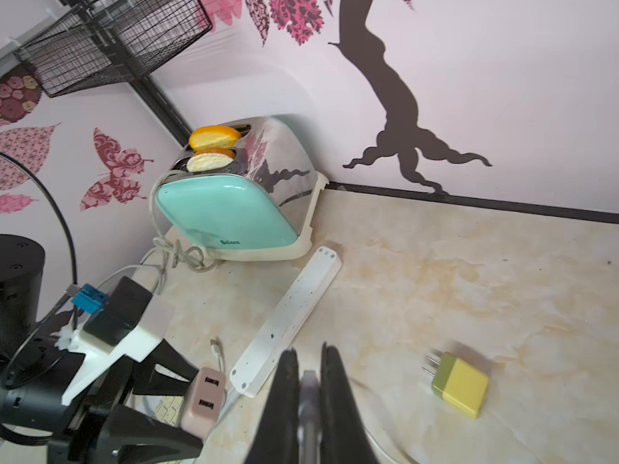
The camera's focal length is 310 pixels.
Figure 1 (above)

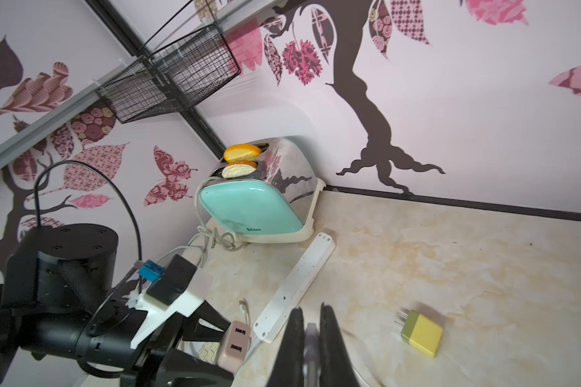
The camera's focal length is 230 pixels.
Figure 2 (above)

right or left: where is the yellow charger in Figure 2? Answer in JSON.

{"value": "right"}

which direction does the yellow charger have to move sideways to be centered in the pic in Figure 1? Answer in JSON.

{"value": "left"}

